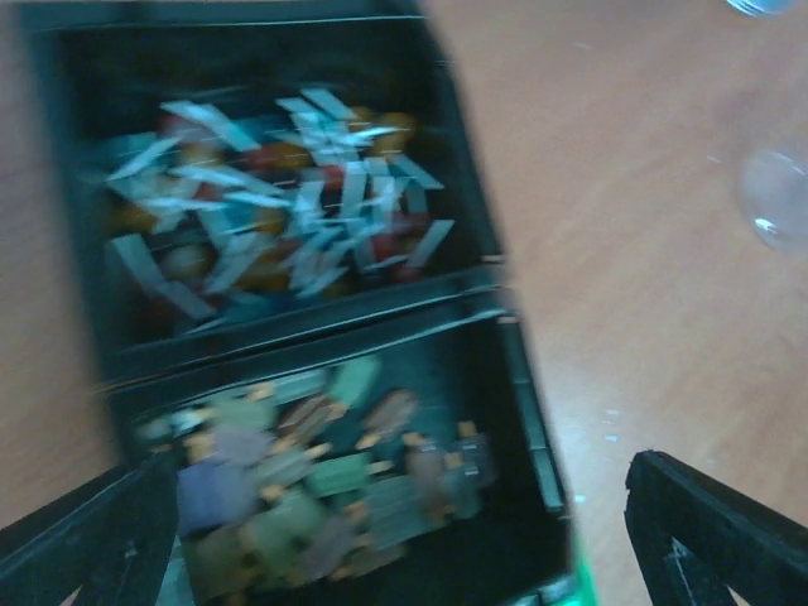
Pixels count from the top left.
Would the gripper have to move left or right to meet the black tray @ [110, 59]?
left
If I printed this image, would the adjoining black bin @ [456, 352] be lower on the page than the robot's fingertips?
no
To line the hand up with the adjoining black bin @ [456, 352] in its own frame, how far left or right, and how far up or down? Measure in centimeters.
right 2.9 / down 6.3
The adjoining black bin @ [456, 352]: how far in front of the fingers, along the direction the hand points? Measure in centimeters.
15.9
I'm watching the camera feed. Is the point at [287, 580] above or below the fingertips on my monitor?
below
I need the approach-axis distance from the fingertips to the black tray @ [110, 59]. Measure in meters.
0.121
